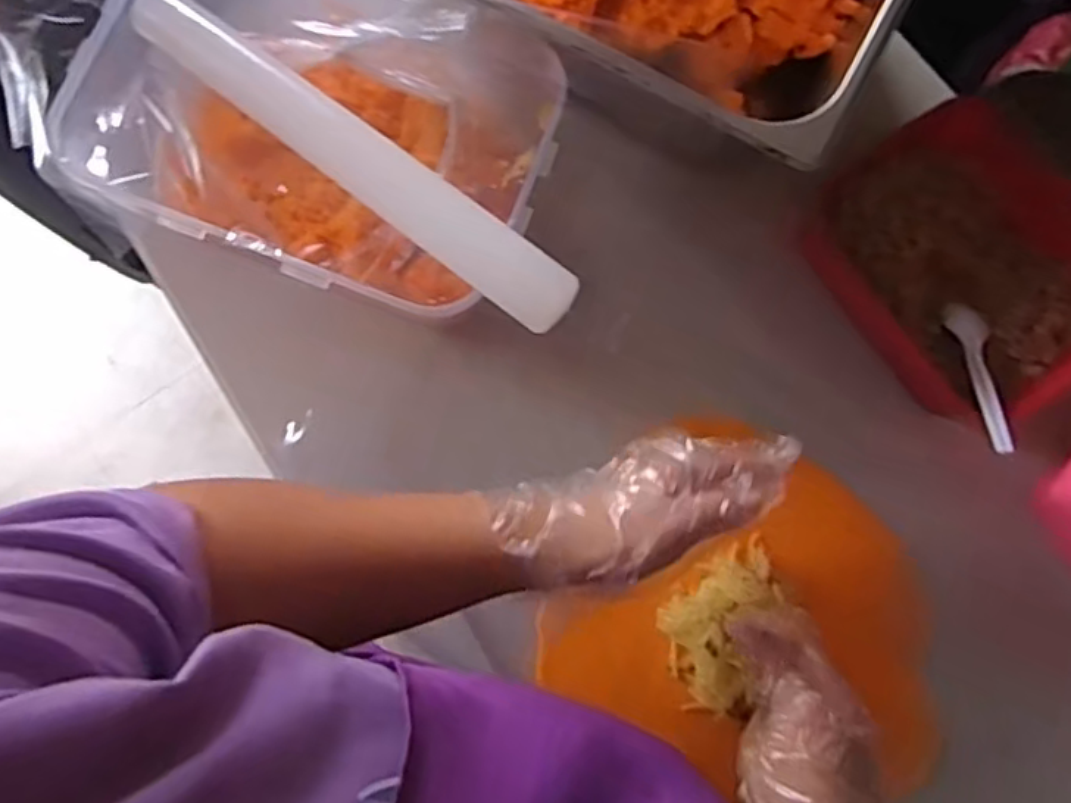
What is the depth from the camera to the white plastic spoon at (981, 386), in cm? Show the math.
Edge pixels: (955, 304), (1014, 451)
Actual span across the view: about 10.5 cm
Span in the image = sqrt((1014 - 955)^2 + (451 - 304)^2) = 158 px
Focal length: about 820 px
Depth = focal length * actual span / span in the image = 820 * 10.5 / 158 = 54.5 cm
